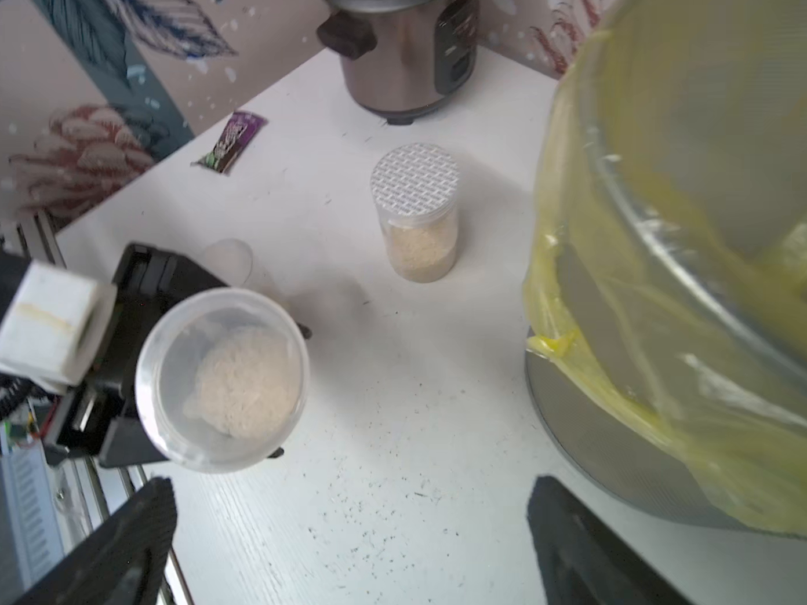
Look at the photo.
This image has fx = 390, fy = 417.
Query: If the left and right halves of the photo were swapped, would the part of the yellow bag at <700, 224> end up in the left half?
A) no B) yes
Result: B
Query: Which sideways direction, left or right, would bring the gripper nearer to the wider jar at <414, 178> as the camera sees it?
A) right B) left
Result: A
